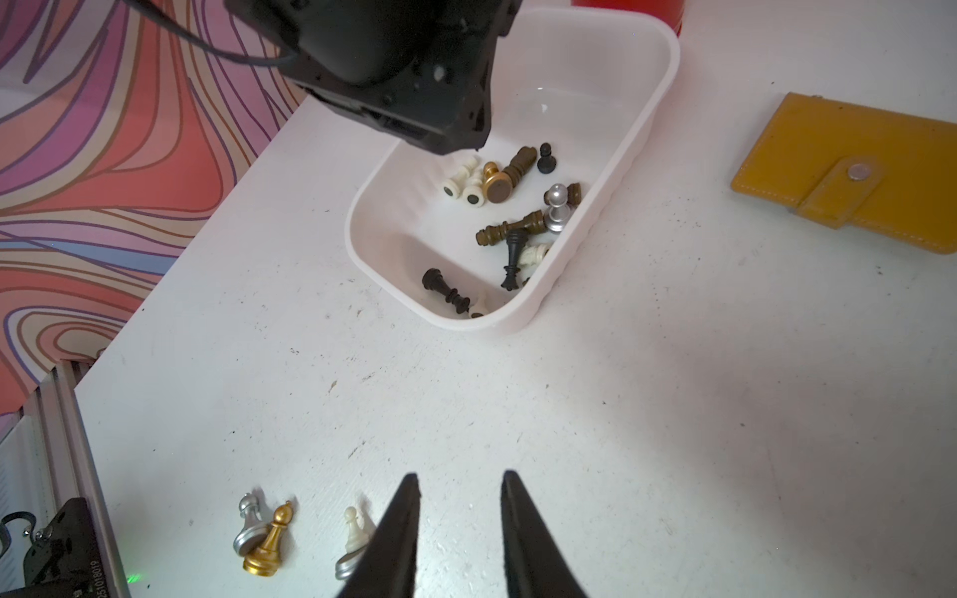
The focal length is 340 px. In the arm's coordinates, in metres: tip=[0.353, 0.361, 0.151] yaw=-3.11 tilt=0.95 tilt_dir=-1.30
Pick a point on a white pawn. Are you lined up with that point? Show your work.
White pawn: at (357, 532)
Going straight down, the gripper lands at: (532, 479)
Error right in the image ~ -0.121 m
Error up in the image ~ -0.032 m
Image right, in the arm's axes = (cos(yaw), sin(yaw)) = (cos(-3.11), sin(-3.11)) = (-1.000, -0.032)
Image up, in the arm's axes = (-sin(yaw), cos(yaw)) = (0.032, -1.000)
Move = error right * image right + error up * image up = -0.121 * (-1.000, -0.032) + (-0.032) * (0.032, -1.000) = (0.120, 0.036) m
New position = tip + move = (0.353, 0.361) + (0.120, 0.036) = (0.473, 0.397) m
Distance to move = sqrt(0.120**2 + 0.036**2) = 0.125 m
Lined up (within 0.02 m)? 0.125 >= 0.02, so no
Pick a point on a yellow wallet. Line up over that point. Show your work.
Yellow wallet: at (855, 165)
Going straight down, the gripper lands at: (532, 479)
Error right in the image ~ 0.205 m
Error up in the image ~ 0.158 m
Image right, in the arm's axes = (cos(yaw), sin(yaw)) = (cos(-3.11), sin(-3.11)) = (-1.000, -0.032)
Image up, in the arm's axes = (-sin(yaw), cos(yaw)) = (0.032, -1.000)
Move = error right * image right + error up * image up = 0.205 * (-1.000, -0.032) + 0.158 * (0.032, -1.000) = (-0.200, -0.165) m
New position = tip + move = (0.353, 0.361) + (-0.200, -0.165) = (0.153, 0.196) m
Distance to move = sqrt((-0.200)**2 + (-0.165)**2) = 0.259 m
Already lined up (within 0.02 m)? 0.259 >= 0.02, so no
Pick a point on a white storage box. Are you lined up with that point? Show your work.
White storage box: at (586, 65)
Going straight down, the gripper lands at: (532, 479)
Error right in the image ~ 0.073 m
Error up in the image ~ 0.293 m
Image right, in the arm's axes = (cos(yaw), sin(yaw)) = (cos(-3.11), sin(-3.11)) = (-1.000, -0.032)
Image up, in the arm's axes = (-sin(yaw), cos(yaw)) = (0.032, -1.000)
Move = error right * image right + error up * image up = 0.073 * (-1.000, -0.032) + 0.293 * (0.032, -1.000) = (-0.064, -0.295) m
New position = tip + move = (0.353, 0.361) + (-0.064, -0.295) = (0.289, 0.066) m
Distance to move = sqrt((-0.064)**2 + (-0.295)**2) = 0.302 m
Lined up (within 0.02 m)? 0.302 >= 0.02, so no
